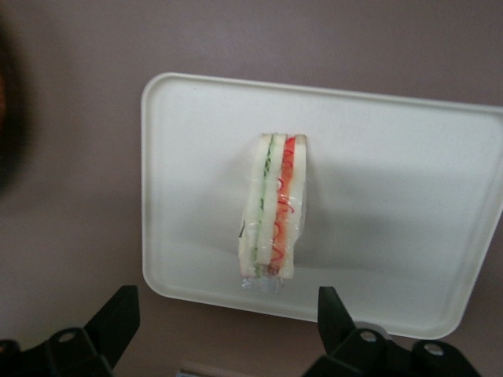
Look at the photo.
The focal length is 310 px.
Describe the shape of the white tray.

The tray is a rectangle with rounded corners.

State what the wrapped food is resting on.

The wrapped sandwich is resting on a white tray.

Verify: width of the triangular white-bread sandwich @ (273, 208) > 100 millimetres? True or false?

False

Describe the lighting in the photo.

The lighting is dim and soft, with faint shadows.

